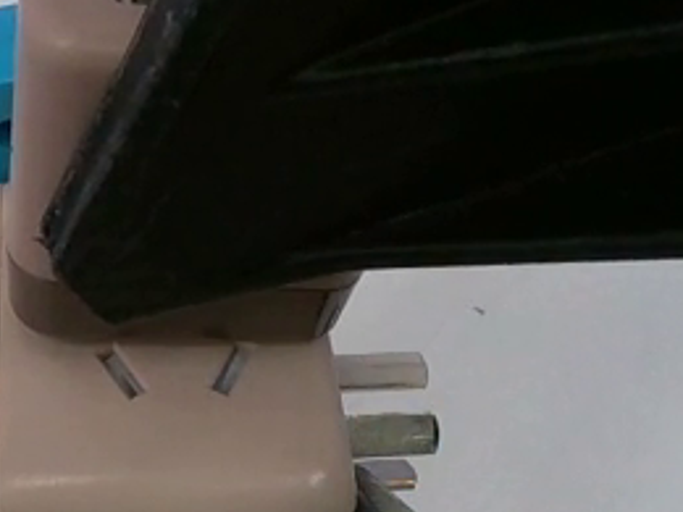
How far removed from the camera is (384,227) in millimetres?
96

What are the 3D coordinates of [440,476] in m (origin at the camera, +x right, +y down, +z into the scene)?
(0.031, 0.072, 0.338)

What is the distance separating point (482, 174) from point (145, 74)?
0.030 meters

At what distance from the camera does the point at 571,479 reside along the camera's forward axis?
1.154 feet

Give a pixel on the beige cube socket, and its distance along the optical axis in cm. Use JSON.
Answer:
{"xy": [95, 442], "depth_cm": 11.4}

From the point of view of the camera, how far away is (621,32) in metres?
0.075

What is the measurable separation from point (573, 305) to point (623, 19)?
32.2 centimetres

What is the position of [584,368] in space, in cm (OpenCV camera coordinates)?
(8.4, 4.0, 37.6)

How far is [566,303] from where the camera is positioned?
0.387 m

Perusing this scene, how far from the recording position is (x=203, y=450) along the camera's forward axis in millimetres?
116

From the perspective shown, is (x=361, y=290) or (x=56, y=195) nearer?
(x=56, y=195)

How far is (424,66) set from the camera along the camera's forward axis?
78 mm

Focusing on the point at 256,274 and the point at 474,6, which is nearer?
the point at 474,6

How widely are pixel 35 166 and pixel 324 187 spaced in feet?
0.096

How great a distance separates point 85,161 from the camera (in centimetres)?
9.0

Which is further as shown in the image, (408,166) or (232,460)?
(232,460)

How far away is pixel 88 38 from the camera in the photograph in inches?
3.48
